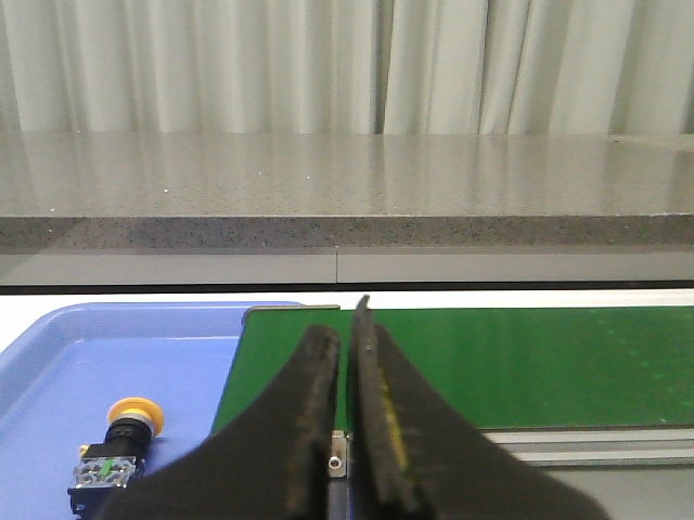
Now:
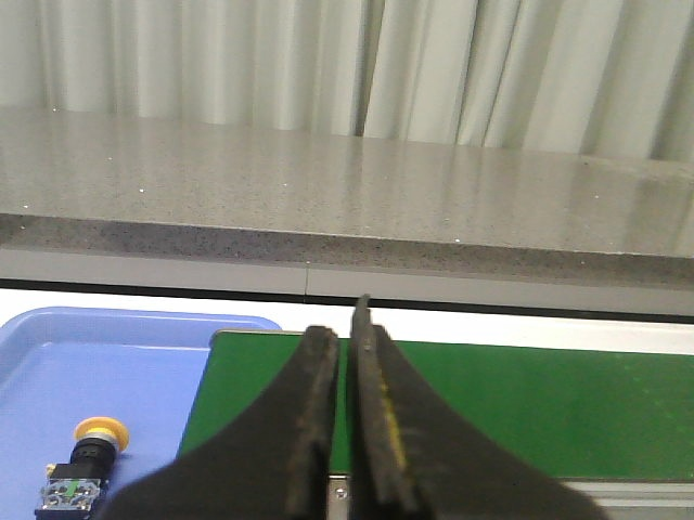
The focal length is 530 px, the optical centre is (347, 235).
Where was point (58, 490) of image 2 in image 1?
[92, 469]
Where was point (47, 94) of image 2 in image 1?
[70, 118]
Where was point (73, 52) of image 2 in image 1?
[93, 74]
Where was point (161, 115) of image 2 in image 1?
[181, 129]
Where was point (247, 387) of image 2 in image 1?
[284, 357]
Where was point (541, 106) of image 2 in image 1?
[564, 89]
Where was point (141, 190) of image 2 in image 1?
[165, 190]
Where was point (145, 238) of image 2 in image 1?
[172, 233]
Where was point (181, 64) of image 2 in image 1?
[198, 77]
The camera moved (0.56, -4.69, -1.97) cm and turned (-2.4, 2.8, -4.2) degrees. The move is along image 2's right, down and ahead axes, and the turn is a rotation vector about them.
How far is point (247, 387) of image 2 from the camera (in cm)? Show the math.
Match in image 1: (284, 357)
Lens distortion: small
With the camera's turn undone = (284, 357) rotated by (2.4, -2.8, 4.2) degrees = (250, 329)
Parallax in y = 329 - 387 = -58 px
Pixels from centre = 329 - 235 = 94 px
Depth = (focal length × move down - pixels from centre × move ahead) / parallax = (530 × (-4.69) - 94 × (-1.97)) / (-58) = (-2485.7 - (-185.18)) / (-58) = -2300.52 / (-58) = 39.7 cm
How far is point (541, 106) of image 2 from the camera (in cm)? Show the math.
Match in image 1: (564, 89)
Lens distortion: small
With the camera's turn undone = (564, 89) rotated by (2.4, -2.8, 4.2) degrees = (547, 83)
Parallax in y = 83 - 106 = -23 px
Pixels from centre = 83 - 235 = -152 px
Depth = (focal length × move down - pixels from centre × move ahead) / parallax = (530 × (-4.69) - (-152) × (-1.97)) / (-23) = (-2485.7 - 299.44) / (-23) = -2785.14 / (-23) = 121.1 cm
